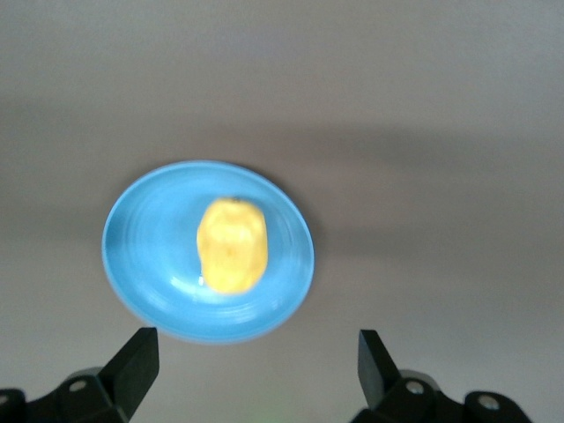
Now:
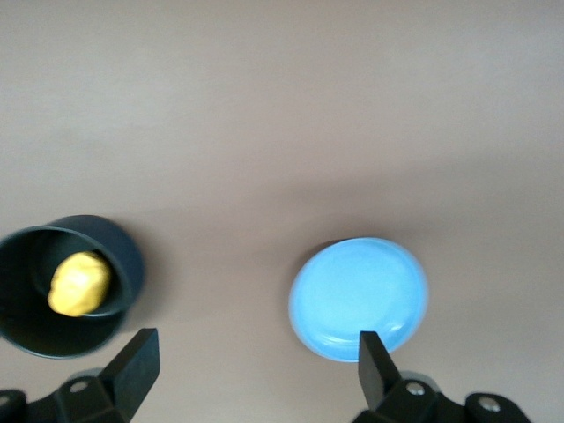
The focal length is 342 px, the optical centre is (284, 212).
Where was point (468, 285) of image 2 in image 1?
[374, 276]
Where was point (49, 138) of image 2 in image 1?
out of view
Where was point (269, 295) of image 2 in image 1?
[72, 226]
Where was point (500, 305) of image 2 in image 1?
[411, 310]
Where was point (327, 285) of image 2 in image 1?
[162, 230]
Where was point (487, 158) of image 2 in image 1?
[456, 86]
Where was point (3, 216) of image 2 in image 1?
out of view
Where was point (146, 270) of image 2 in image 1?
out of view
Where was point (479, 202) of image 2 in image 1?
[423, 157]
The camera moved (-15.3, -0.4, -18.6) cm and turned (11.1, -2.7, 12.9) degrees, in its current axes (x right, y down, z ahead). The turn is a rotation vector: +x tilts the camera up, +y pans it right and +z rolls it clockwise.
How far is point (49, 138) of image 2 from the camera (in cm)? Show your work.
Match in image 1: out of view, so can't triangulate
Depth ~ 44.8 cm
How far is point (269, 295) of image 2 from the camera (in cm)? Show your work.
Match in image 1: (72, 226)
Lens distortion: small
Corrected for the turn = (72, 226) rotated by (-11.1, 2.7, -12.9) degrees = (102, 338)
Shift in x = 102 - 269 = -167 px
Pixels from centre = 102 - 284 = -182 px
Depth = (focal length * move right - pixels from centre * move ahead) / shift = (342 * (-15.3) - (-182) * (-18.6)) / (-167) = (-5232.6 - 3385.2) / (-167) = -8617.8 / (-167) = 51.6 cm
